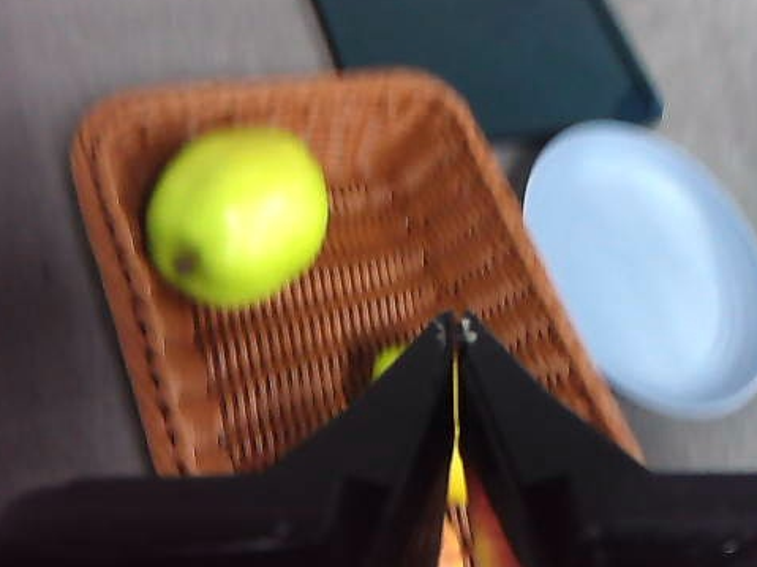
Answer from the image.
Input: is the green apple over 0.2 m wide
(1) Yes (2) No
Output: (2) No
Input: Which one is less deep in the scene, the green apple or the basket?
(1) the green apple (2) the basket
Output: (1) the green apple
